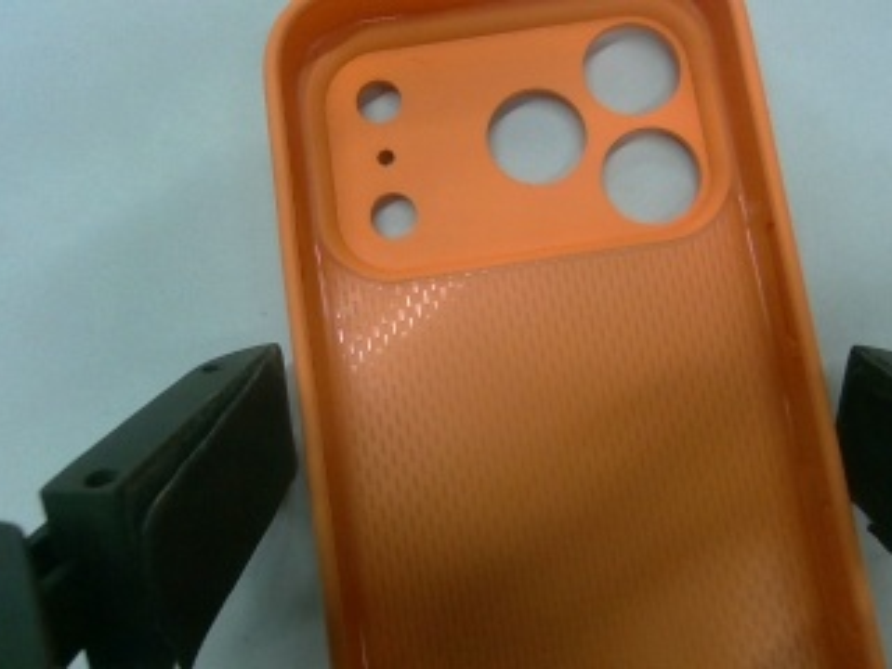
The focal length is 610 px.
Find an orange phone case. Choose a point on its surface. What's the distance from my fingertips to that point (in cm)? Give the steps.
Where the fingertips would meet: pixel (554, 374), depth ≈ 11.4 cm
Orange phone case: pixel (567, 419), depth ≈ 9.7 cm
Ahead = object depth - fingertip depth = 9.7 - 11.4 = -1.7 cm
Right of the fingertips ≈ 0.1 cm
Down from the fingertips ≈ 0.6 cm
Distance = √(ahead² + right² + down²) = √((-1.7)² + 0.1² + 0.6²) = 1.8 cm
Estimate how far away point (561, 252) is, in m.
0.101
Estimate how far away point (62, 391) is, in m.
0.102
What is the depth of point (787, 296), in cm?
9.6
